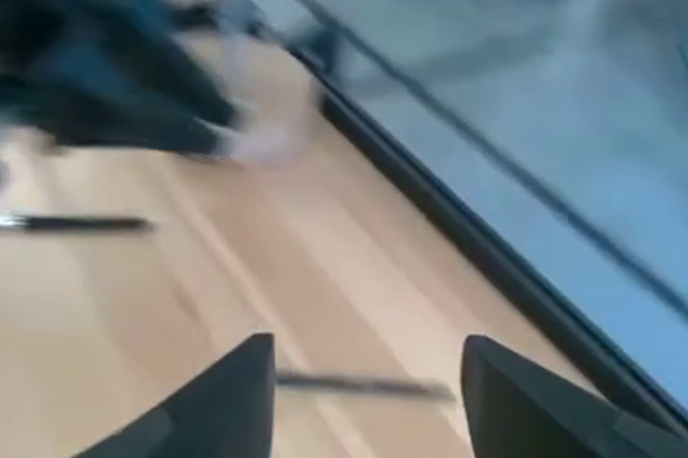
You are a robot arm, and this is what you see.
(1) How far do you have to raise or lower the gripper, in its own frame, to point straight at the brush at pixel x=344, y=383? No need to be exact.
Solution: 12 centimeters down
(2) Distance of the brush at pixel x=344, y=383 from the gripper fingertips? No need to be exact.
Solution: 23 centimeters
